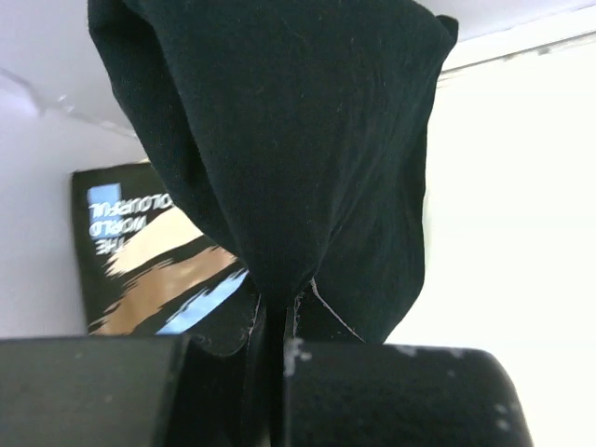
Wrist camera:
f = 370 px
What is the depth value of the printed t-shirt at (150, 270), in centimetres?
33 centimetres
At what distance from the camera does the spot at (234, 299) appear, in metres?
0.10 metres
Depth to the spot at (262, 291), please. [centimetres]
10 centimetres
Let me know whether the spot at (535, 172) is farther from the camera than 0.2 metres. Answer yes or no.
Yes
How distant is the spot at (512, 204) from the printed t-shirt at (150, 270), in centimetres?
32 centimetres
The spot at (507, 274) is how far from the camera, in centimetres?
31 centimetres
